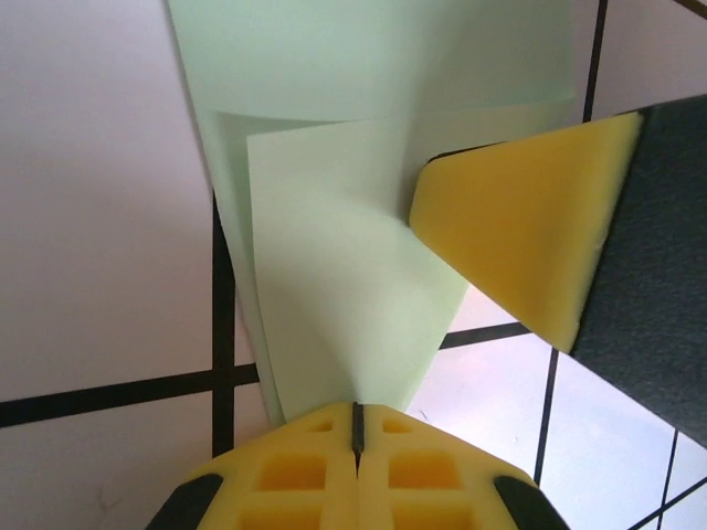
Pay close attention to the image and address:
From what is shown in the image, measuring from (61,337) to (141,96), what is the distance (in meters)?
0.038

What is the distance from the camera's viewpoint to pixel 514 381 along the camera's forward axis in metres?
0.124

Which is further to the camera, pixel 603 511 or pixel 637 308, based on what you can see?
pixel 603 511

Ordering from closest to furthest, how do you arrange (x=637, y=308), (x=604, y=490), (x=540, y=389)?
(x=637, y=308), (x=540, y=389), (x=604, y=490)

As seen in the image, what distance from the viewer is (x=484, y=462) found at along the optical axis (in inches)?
2.67

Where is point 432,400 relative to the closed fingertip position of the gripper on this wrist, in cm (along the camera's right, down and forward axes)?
(1.9, -0.1, 1.4)

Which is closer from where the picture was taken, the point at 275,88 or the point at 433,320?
the point at 275,88

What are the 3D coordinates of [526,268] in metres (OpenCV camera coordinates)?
(0.027, 0.000, 0.068)

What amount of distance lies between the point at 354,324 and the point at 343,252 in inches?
0.62

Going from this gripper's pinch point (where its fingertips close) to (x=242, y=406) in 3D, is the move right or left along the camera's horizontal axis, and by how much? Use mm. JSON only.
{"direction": "left", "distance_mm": 22}

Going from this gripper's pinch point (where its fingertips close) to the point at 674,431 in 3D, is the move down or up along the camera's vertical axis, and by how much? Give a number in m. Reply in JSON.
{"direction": "down", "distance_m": 0.038}

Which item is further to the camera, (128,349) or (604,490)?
(604,490)

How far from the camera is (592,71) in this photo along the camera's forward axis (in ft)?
0.390

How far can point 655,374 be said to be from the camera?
61mm

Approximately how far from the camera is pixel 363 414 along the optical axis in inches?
3.33

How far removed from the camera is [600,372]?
6.3 centimetres

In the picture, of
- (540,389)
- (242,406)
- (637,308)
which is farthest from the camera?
(540,389)

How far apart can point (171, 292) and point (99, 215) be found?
1.6cm

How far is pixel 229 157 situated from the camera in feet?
0.238

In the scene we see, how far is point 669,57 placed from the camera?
0.138 meters

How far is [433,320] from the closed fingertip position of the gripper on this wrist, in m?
0.030

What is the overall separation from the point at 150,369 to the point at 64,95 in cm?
4.3

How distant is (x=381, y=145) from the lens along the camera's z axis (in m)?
0.088

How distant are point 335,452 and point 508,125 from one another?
0.084m

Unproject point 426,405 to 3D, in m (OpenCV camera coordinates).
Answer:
(0.019, 0.034, 0.107)

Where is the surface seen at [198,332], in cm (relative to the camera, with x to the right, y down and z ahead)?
(-2.6, 1.1, 7.5)

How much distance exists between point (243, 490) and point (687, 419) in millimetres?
63
